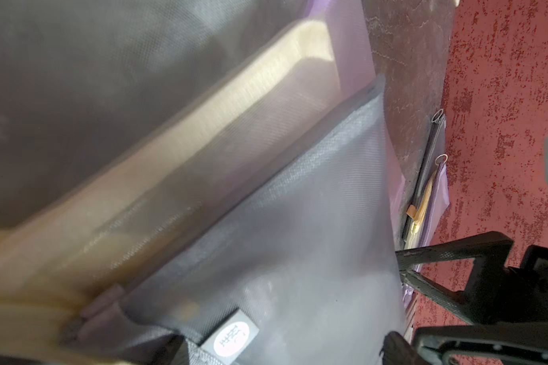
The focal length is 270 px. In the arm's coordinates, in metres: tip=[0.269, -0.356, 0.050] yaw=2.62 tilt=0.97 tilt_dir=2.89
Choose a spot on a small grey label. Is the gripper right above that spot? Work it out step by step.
Small grey label: pixel (234, 333)
Spot straight below the gripper: (238, 319)
Gap right in the image ≈ -0.001 m
Gap up in the image ≈ -0.005 m
Image right, in the arm's axes = (cos(yaw), sin(yaw)) = (cos(2.62), sin(2.62)) = (-0.867, 0.498)
Image up, in the arm's axes = (-sin(yaw), cos(yaw)) = (-0.498, -0.867)
Move = gap right · image right + gap up · image up = -0.001 · (-0.867, 0.498) + (-0.005) · (-0.498, -0.867) = (0.003, 0.004) m
Target = tip + move = (0.269, -0.356) + (0.003, 0.004) = (0.272, -0.352) m
Distance to move = √(0.003² + 0.004²) = 0.005 m
Lined up (within 0.02 m)? 0.005 < 0.02, so yes
